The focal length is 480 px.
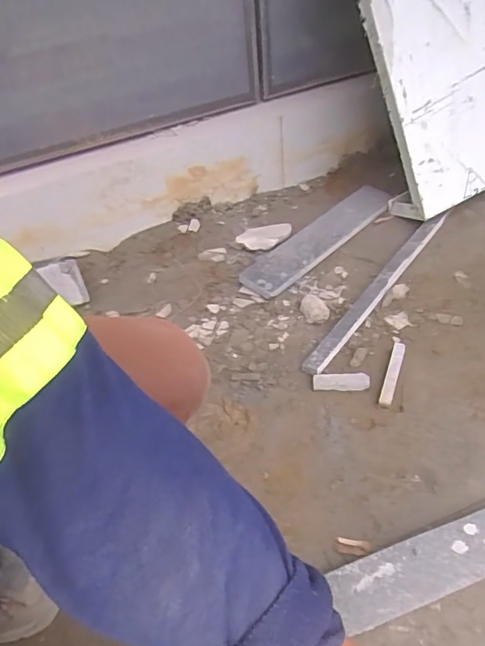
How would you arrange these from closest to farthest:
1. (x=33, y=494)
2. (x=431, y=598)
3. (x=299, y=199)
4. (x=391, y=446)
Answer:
(x=33, y=494) < (x=431, y=598) < (x=391, y=446) < (x=299, y=199)

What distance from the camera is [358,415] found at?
0.759 metres

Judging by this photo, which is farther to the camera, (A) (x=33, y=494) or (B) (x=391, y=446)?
(B) (x=391, y=446)

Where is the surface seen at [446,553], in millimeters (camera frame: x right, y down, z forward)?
(258, 291, 579)

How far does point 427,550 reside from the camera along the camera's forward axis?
1.915ft

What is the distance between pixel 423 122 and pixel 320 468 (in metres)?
0.749

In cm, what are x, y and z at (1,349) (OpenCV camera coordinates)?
(-8.5, 1.0, 17.0)

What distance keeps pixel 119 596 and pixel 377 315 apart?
0.788 meters

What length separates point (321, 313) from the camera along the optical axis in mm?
906

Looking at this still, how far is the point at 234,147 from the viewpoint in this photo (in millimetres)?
1138

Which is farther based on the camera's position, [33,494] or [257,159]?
[257,159]

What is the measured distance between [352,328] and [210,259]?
0.366m

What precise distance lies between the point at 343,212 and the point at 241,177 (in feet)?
0.863

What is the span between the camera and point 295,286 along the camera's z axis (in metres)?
0.972

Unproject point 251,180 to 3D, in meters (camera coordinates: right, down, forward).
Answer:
(0.023, -0.350, 1.203)

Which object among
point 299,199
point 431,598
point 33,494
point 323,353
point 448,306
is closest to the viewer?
point 33,494

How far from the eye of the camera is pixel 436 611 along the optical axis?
1.831 feet

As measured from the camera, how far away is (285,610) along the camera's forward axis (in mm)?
206

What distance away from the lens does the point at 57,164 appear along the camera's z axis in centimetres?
104.4

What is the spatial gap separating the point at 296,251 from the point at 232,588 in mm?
883

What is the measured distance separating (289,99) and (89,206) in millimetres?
540

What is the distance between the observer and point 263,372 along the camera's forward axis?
830mm

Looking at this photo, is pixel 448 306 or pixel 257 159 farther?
pixel 257 159
